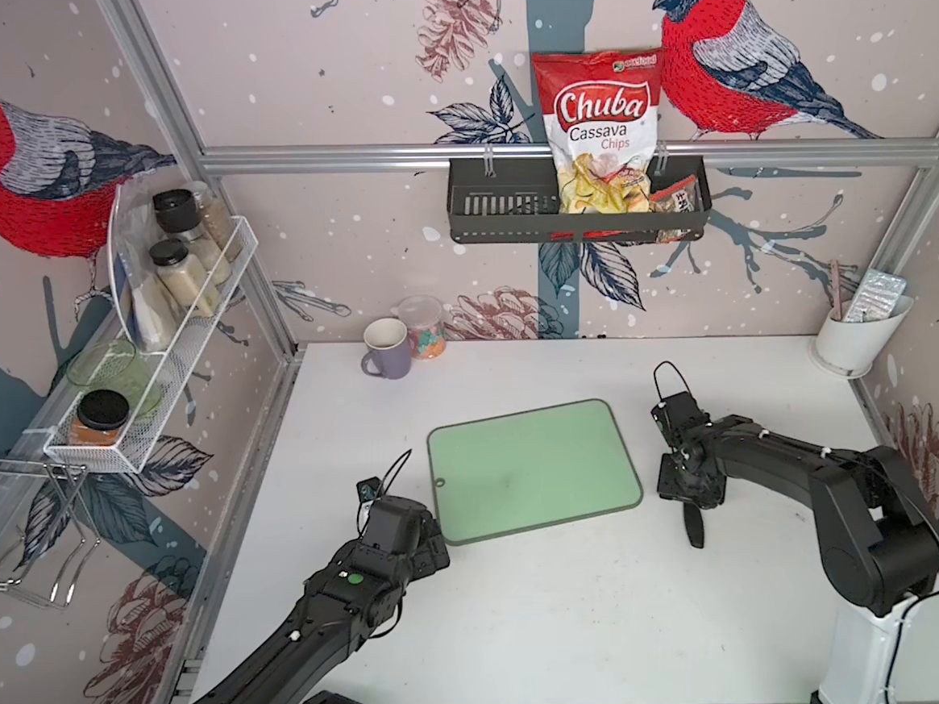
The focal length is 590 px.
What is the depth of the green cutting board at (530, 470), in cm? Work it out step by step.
Physical span ≈ 35.6 cm
Opposite edges: (431, 489), (629, 450)
Span in pixels = √((629 − 431)² + (489 − 450)²) = 202 px
Depth = focal length × physical span / span in pixels = 590 × 35.6 / 202 = 104.0 cm
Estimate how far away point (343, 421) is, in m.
1.109
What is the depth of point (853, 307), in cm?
110.5
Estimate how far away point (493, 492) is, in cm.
99.7
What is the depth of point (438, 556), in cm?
80.5
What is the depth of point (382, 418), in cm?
112.7
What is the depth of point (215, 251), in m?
0.853
